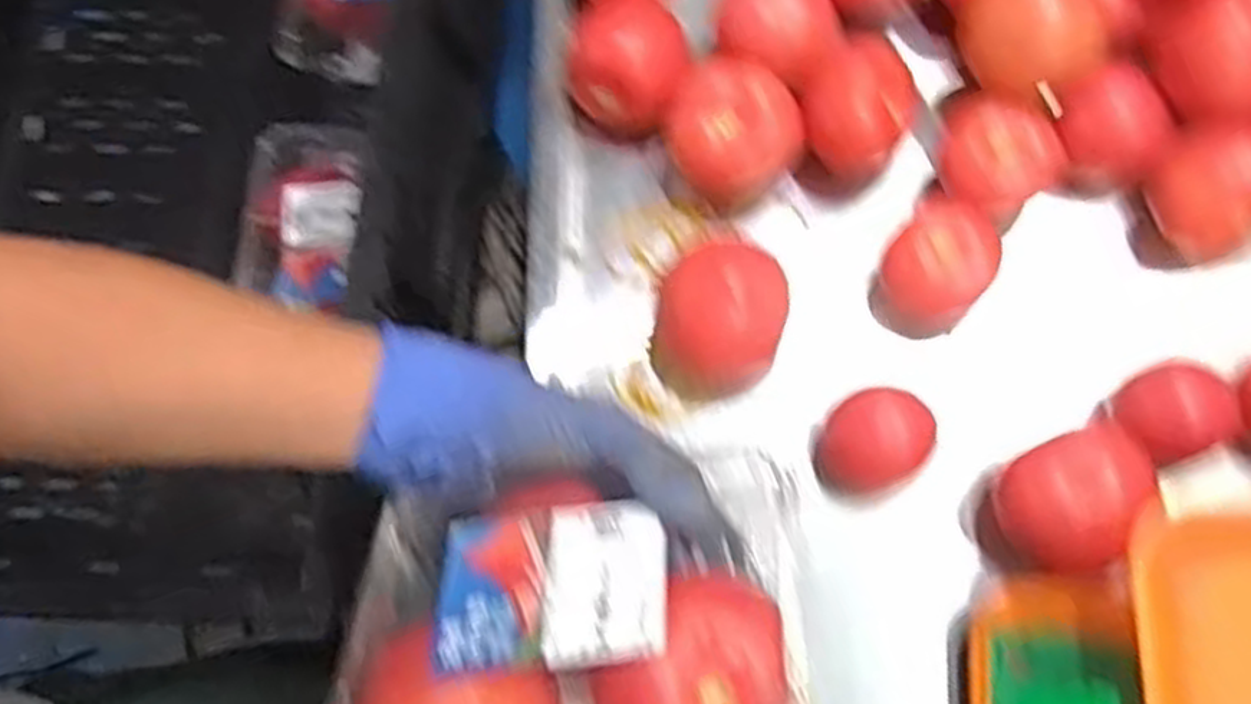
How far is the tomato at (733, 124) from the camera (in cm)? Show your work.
Edges: (727, 56), (727, 214)
True span: about 8.6 cm
Apparent span = 214 - 56 = 158 px
Focal length: about 1090 px
Depth = focal length * true span / apparent span = 1090 * 8.6 / 158 = 59.3 cm
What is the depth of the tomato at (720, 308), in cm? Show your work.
Edges: (720, 237), (720, 400)
True span: about 8.5 cm
Apparent span = 400 - 237 = 163 px
Depth = focal length * true span / apparent span = 1090 * 8.5 / 163 = 56.8 cm
